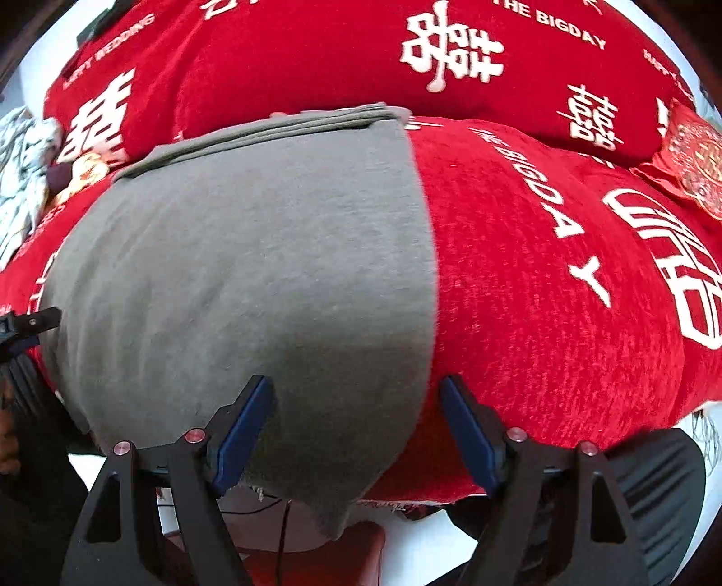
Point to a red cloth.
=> 563,293
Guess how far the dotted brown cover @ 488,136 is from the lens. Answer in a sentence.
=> No dotted brown cover in view, so I can't say.
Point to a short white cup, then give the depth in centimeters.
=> I can't spot any short white cup.
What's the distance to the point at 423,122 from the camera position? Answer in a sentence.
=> I'd estimate 33.5 cm.
